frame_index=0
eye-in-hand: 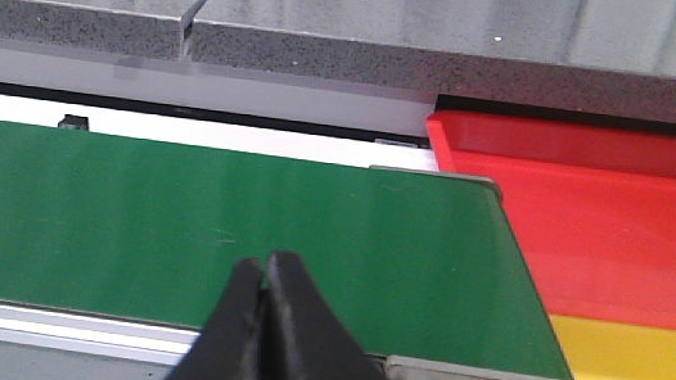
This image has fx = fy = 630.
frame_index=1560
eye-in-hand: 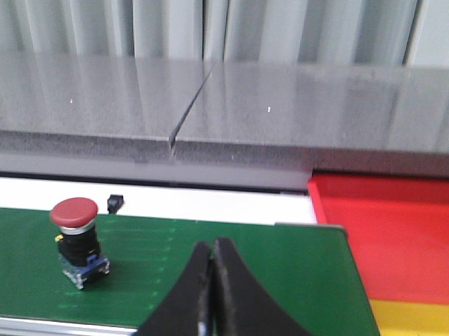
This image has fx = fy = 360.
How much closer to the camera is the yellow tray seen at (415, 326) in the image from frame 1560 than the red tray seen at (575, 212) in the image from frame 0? 12.6 cm
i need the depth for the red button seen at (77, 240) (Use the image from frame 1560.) about 30.2 cm
